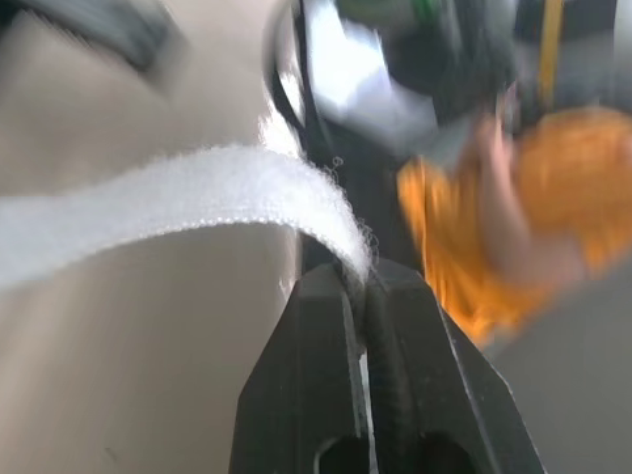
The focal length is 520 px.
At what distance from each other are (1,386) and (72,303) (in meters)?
0.033

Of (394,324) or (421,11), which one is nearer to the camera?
(394,324)

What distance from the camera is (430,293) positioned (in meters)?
0.075

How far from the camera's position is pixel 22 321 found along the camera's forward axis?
14.7cm

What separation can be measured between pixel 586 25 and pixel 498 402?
0.280 metres

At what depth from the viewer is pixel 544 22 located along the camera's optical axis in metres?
0.277

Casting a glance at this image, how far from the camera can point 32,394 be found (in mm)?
139

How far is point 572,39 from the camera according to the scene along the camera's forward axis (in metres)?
0.291

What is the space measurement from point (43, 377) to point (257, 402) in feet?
0.365

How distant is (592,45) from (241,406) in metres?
0.311

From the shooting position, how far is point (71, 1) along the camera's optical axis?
105 mm

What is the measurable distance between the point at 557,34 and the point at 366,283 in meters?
0.268

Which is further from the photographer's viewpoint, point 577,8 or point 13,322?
point 577,8

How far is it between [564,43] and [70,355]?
0.298m

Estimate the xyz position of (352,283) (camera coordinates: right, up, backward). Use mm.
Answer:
(6, -7, -81)

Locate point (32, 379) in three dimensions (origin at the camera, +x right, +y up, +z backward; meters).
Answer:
(-0.080, -0.040, -0.141)

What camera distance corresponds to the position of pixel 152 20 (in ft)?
0.421

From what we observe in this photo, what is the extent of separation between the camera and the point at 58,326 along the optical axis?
154 mm

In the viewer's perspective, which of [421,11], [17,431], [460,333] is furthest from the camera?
[421,11]

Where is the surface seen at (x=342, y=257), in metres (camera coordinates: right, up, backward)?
(0.004, -0.003, -0.084)

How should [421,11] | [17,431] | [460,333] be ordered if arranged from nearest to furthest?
[460,333] → [17,431] → [421,11]

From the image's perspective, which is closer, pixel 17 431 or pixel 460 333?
pixel 460 333

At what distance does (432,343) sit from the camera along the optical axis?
6.6cm
